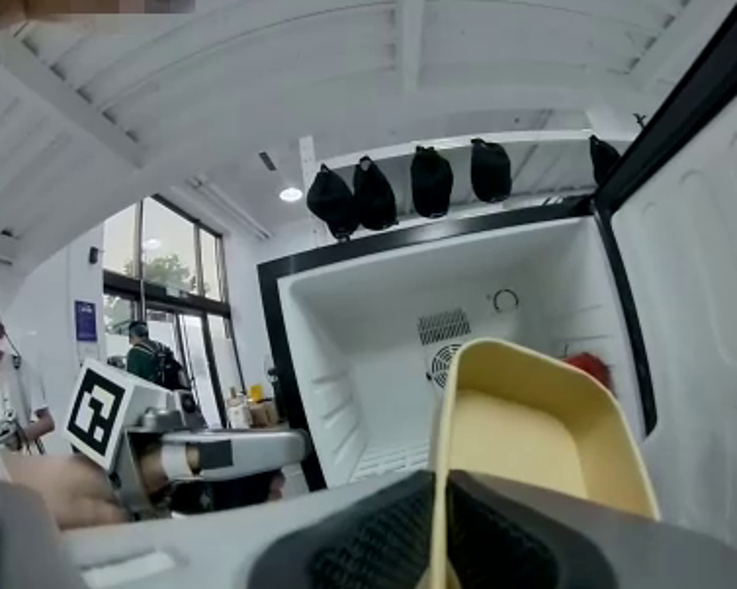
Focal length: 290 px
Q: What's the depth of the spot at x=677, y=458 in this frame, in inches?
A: 6.4 in.
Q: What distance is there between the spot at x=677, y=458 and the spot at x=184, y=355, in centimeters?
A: 534.9 cm.
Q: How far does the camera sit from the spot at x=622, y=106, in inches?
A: 67.3 in.
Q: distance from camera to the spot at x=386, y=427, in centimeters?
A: 47.4 cm.
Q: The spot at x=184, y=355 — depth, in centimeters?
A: 439.4 cm.
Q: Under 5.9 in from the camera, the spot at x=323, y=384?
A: No.
